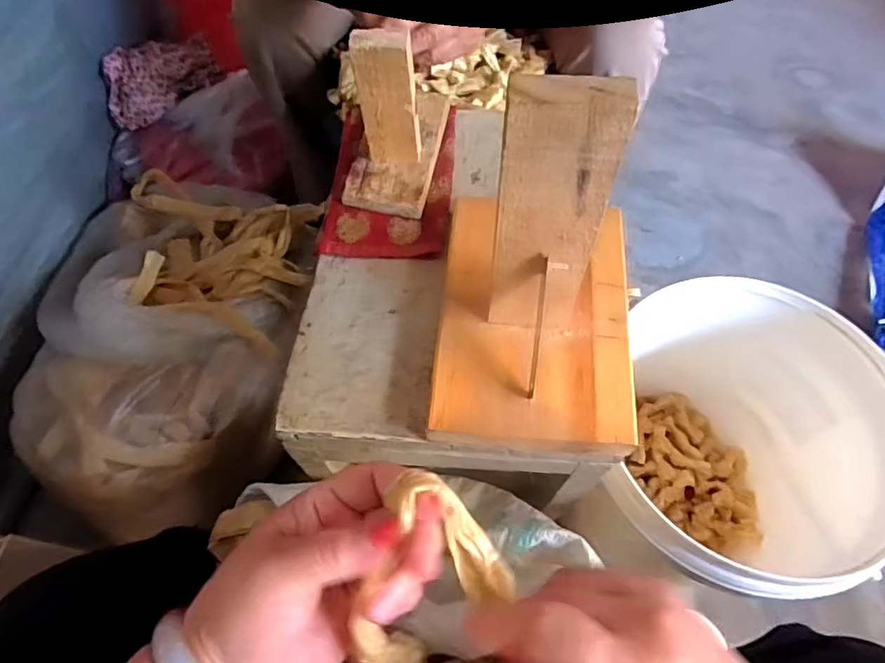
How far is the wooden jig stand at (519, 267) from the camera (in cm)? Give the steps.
Edge pixels: (555, 76), (531, 450)
Physical span ~ 21.9 cm
Span in pixels = sqrt((555 - 531)**2 + (450 - 76)**2) = 375 px
Focal length ~ 550 px
Distance = focal length * physical span / span in pixels = 550 * 21.9 / 375 = 32.1 cm
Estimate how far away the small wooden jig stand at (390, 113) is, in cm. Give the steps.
Edge pixels: (402, 30), (393, 216)
Physical span ~ 15.7 cm
Span in pixels = sqrt((402 - 393)**2 + (216 - 30)**2) = 186 px
Distance = focal length * physical span / span in pixels = 550 * 15.7 / 186 = 46.4 cm
